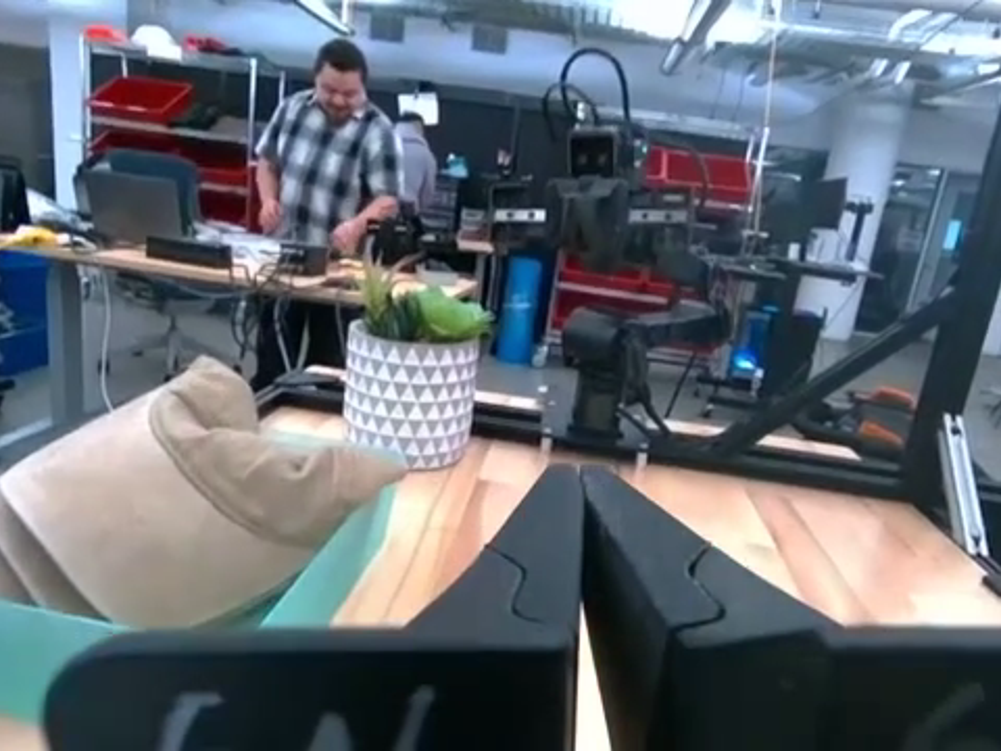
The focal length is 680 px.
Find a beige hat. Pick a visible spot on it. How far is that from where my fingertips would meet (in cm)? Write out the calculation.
Where the fingertips would meet: pixel (581, 501), depth ≈ 11.0 cm
Beige hat: pixel (159, 520), depth ≈ 34.8 cm
Forward = object depth − fingertip depth = 34.8 − 11.0 = 23.8 cm
Right of the fingertips ≈ -19.6 cm
Down from the fingertips ≈ 5.2 cm
Total distance = √(forward² + right² + down²) = √(23.8² + (-19.6)² + 5.2²) = 31.3 cm
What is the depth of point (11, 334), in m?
2.98
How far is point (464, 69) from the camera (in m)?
4.42
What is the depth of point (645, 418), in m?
0.83
